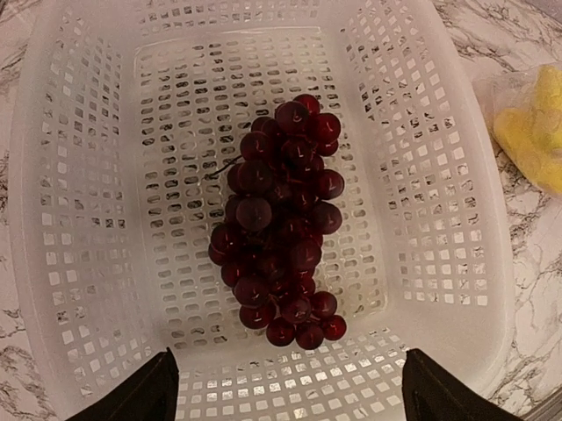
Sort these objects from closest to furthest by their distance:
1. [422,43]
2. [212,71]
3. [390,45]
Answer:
[422,43], [390,45], [212,71]

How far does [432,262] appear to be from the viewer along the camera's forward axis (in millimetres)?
184

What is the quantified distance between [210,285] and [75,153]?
0.447 ft

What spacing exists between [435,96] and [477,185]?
0.062m

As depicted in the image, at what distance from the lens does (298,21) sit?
0.245 meters

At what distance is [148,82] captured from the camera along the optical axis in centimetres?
22.3

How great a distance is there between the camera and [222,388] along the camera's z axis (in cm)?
17.9

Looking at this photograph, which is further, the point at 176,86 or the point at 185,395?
the point at 176,86

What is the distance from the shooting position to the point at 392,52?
0.609ft

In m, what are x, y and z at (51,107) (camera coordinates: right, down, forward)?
(-0.141, -0.065, 0.131)

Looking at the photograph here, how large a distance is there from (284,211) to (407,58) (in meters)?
0.137

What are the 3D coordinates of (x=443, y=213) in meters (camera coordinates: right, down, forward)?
(0.100, -0.002, 0.171)

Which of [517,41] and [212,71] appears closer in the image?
[212,71]

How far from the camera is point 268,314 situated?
0.590 feet

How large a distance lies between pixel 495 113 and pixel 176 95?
13.94 inches

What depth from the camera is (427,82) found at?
0.165 meters

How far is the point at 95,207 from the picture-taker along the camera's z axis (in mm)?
175
